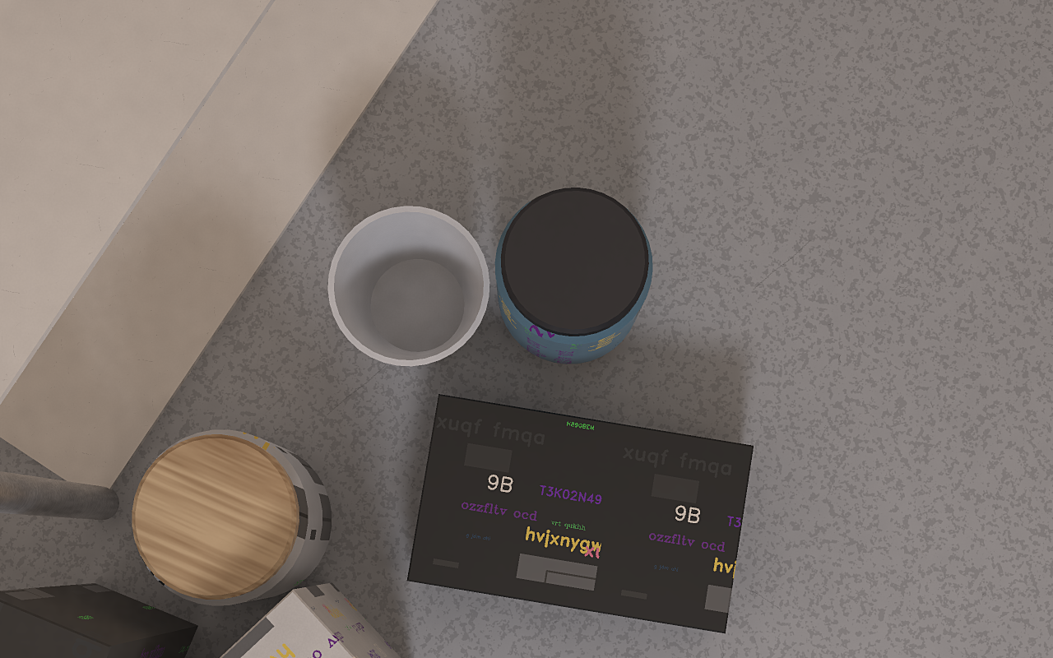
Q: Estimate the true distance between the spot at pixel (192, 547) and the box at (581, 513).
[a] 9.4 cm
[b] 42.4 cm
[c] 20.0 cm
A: [c] 20.0 cm
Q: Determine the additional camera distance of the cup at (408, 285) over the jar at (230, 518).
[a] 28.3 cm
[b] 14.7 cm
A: [b] 14.7 cm
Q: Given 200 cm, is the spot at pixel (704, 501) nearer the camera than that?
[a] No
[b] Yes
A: [b] Yes
